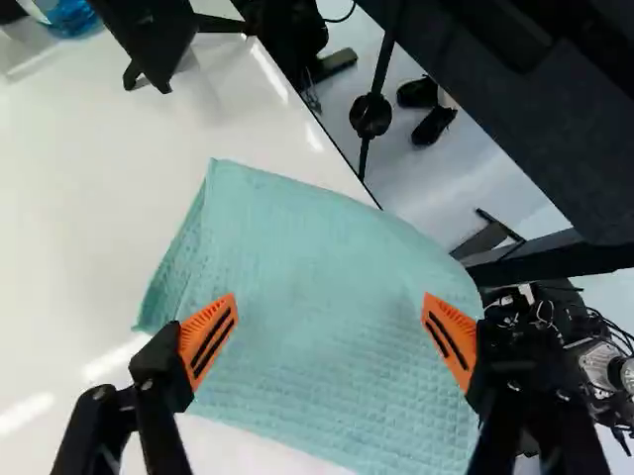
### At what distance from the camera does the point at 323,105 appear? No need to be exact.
Around 117 cm.

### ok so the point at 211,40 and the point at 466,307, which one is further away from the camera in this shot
The point at 211,40.

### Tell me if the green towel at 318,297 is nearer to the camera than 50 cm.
Yes.

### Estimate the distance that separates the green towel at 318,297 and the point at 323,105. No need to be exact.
Around 122 cm.

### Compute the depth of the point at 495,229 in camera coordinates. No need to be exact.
Around 100 cm.

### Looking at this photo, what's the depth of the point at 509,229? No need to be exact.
Around 101 cm.

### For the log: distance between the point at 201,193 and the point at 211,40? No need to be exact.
Around 20 cm.

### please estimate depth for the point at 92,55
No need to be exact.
Around 26 cm.

